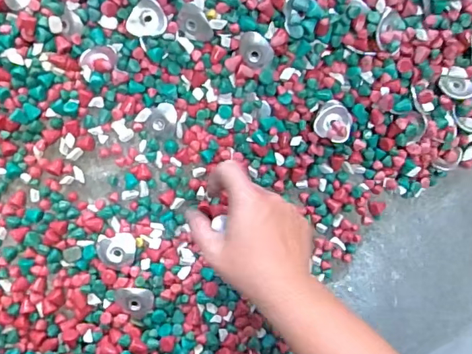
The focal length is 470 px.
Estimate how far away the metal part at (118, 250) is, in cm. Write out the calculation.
Opposite edges: (96, 250), (136, 250)
Actual span ≈ 3.7 cm
Apparent span = 136 - 96 = 40 px
Depth = focal length * actual span / apparent span = 470 * 3.7 / 40 = 43.5 cm
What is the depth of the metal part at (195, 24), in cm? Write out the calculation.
Opposite edges: (192, 2), (192, 40)
Actual span ≈ 3.4 cm
Apparent span = 40 - 2 = 38 px
Depth = focal length * actual span / apparent span = 470 * 3.4 / 38 = 42.1 cm
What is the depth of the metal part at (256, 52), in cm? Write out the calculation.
Opposite edges: (256, 31), (256, 68)
Actual span ≈ 3.4 cm
Apparent span = 68 - 31 = 37 px
Depth = focal length * actual span / apparent span = 470 * 3.4 / 37 = 43.2 cm
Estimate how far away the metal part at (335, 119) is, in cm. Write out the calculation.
Opposite edges: (336, 100), (321, 138)
Actual span ≈ 3.9 cm
Apparent span = sqrt((336 - 321)^2 + (138 - 100)^2) = 41 px
Depth = focal length * actual span / apparent span = 470 * 3.9 / 41 = 44.7 cm
